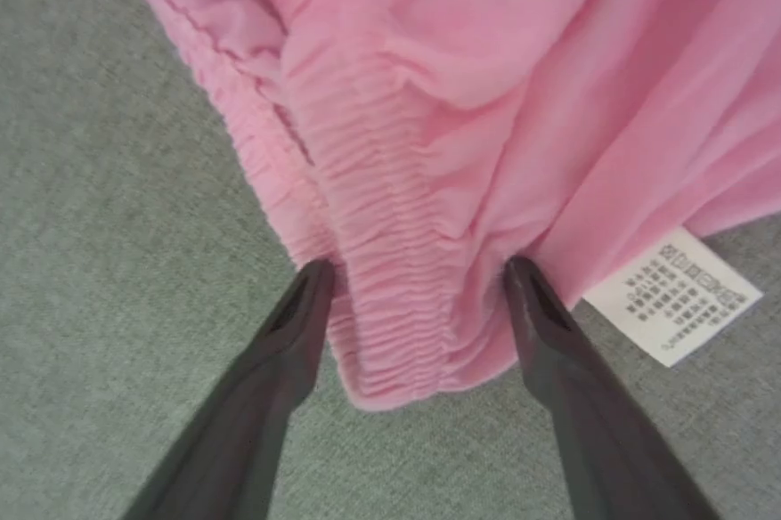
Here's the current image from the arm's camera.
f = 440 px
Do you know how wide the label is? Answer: Approx. 2.9cm.
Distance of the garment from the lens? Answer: Approx. 9.2cm.
